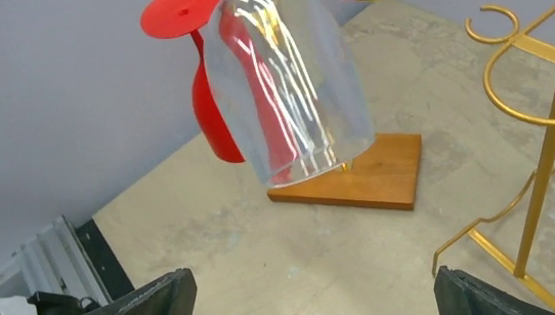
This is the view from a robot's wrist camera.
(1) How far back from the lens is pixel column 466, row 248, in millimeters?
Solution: 519 millimeters
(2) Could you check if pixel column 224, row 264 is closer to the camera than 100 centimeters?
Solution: yep
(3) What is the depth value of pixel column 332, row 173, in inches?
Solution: 24.9 inches
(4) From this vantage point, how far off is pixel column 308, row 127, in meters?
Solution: 0.203 meters
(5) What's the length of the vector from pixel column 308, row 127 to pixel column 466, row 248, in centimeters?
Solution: 40.4 centimeters
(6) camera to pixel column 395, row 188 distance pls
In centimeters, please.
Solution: 58.5 centimeters
